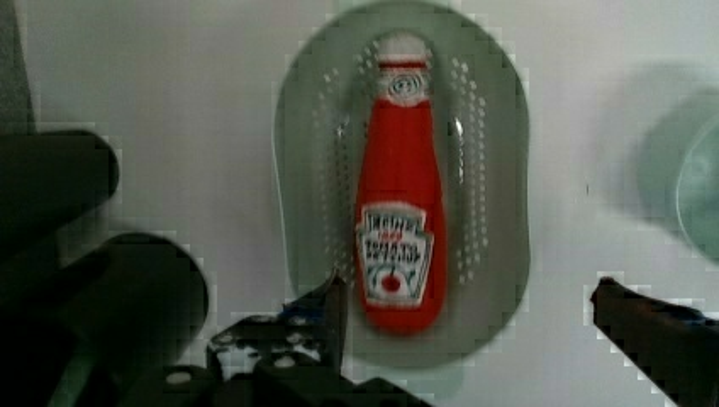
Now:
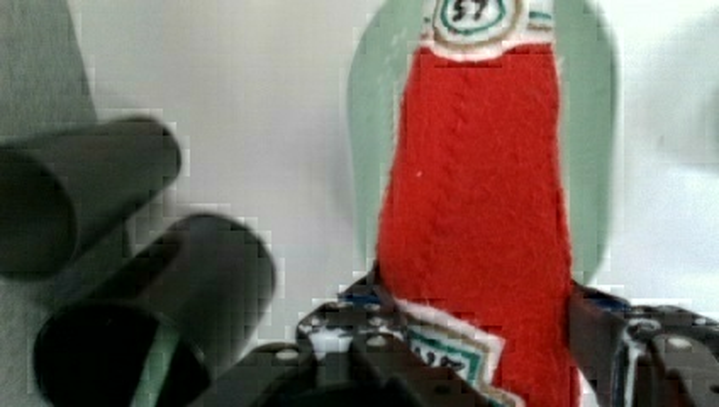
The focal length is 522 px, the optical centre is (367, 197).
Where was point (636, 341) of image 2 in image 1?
on the gripper
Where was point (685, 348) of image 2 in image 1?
on the gripper
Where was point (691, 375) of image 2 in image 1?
on the gripper
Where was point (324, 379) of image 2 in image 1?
on the gripper
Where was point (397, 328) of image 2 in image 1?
on the gripper
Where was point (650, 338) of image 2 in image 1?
on the gripper
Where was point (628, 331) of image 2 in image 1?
on the gripper
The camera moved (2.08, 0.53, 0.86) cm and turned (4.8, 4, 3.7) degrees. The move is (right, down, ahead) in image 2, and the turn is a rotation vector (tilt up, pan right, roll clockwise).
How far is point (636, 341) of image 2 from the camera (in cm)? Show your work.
In image 1: it moves with the camera, so can't triangulate
Estimated depth ~ 11.7 cm
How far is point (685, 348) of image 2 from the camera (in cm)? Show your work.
In image 1: it moves with the camera, so can't triangulate
Estimated depth ~ 10.8 cm
